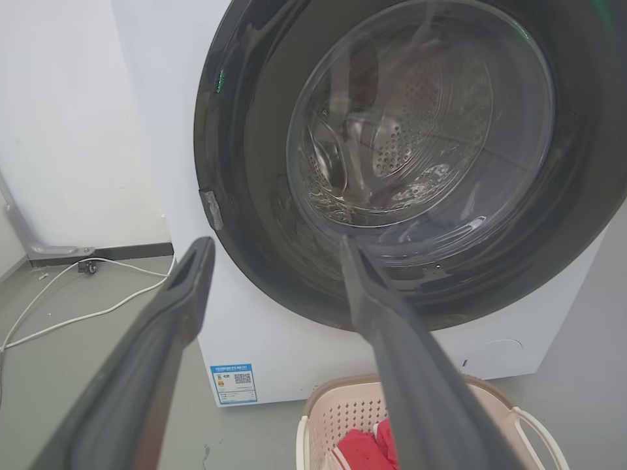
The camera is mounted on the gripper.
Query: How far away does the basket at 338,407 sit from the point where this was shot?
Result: That's 51.8 cm.
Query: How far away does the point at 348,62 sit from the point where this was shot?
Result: That's 33.9 cm.
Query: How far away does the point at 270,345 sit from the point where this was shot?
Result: That's 51.6 cm.
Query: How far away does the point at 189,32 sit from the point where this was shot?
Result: That's 28.9 cm.
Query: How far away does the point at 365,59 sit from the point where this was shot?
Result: That's 34.6 cm.
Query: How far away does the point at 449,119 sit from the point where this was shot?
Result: That's 41.7 cm.
